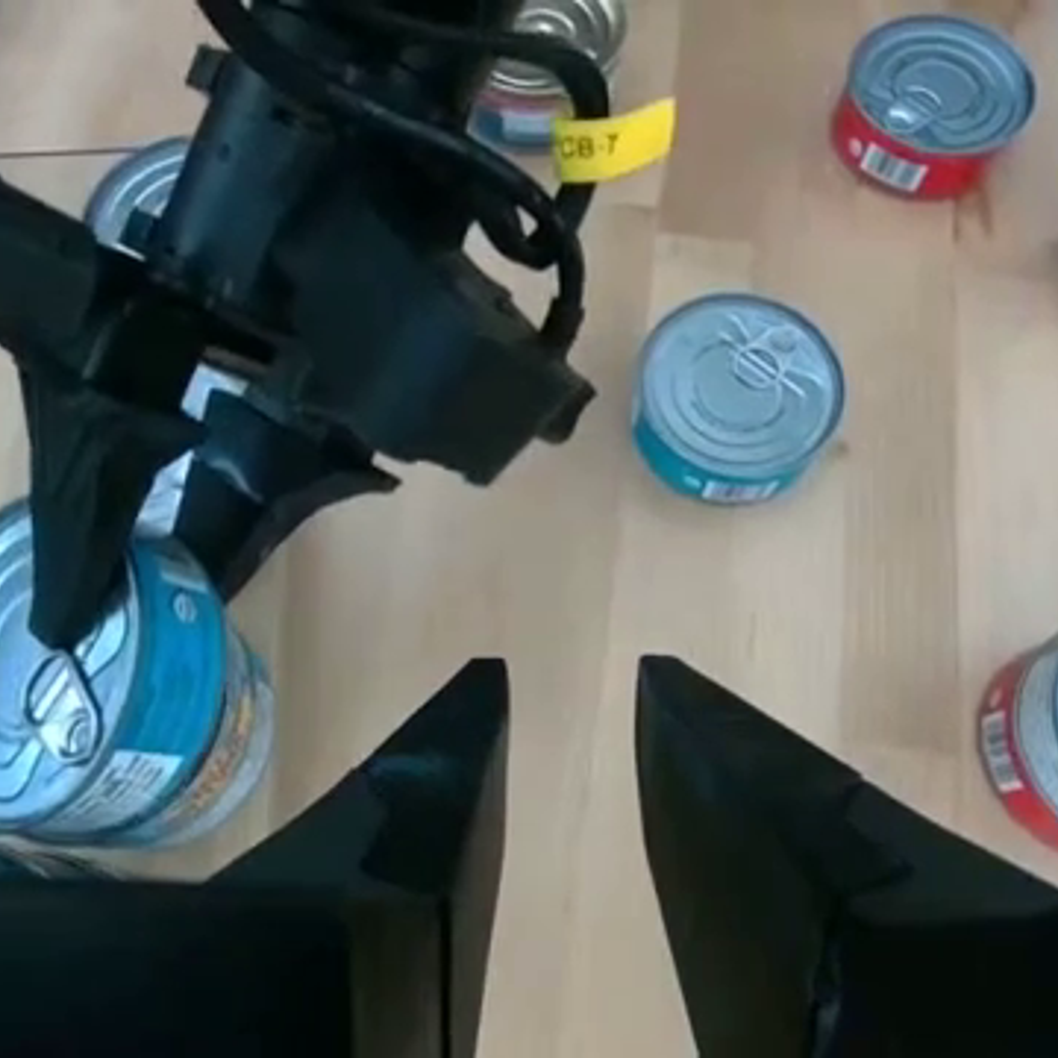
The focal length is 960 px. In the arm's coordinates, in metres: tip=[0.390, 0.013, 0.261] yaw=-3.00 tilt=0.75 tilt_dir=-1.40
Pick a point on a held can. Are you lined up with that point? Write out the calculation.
Held can: pixel (86, 692)
Where the gripper would land if lowered vertically: (527, 865)
Gap right in the picture ≈ -0.108 m
Gap up in the picture ≈ 0.031 m
Picture right, in the arm's axes = (cos(yaw), sin(yaw)) = (cos(-3.00), sin(-3.00)) = (-0.990, -0.141)
Picture up, in the arm's axes = (-sin(yaw), cos(yaw)) = (0.141, -0.990)
Move = gap right × picture right + gap up × picture up = -0.108 × (-0.990, -0.141) + 0.031 × (0.141, -0.990) = (0.111, -0.015) m
New position = tip + move = (0.390, 0.013) + (0.111, -0.015) = (0.501, -0.002) m
Distance to move = √(0.111² + (-0.015)²) = 0.112 m
Lined up (within 0.02 m)? 0.112 ≥ 0.02, so no
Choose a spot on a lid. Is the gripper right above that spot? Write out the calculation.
Lid: pixel (10, 692)
Where the gripper would land if lowered vertically: (527, 865)
Gap right in the picture ≈ -0.129 m
Gap up in the picture ≈ 0.031 m
Picture right, in the arm's axes = (cos(yaw), sin(yaw)) = (cos(-3.00), sin(-3.00)) = (-0.990, -0.141)
Picture up, in the arm's axes = (-sin(yaw), cos(yaw)) = (0.141, -0.990)
Move = gap right × picture right + gap up × picture up = -0.129 × (-0.990, -0.141) + 0.031 × (0.141, -0.990) = (0.132, -0.013) m
New position = tip + move = (0.390, 0.013) + (0.132, -0.013) = (0.522, 0.000) m
Distance to move = √(0.132² + (-0.013)²) = 0.133 m
Lined up (within 0.02 m)? 0.133 ≥ 0.02, so no
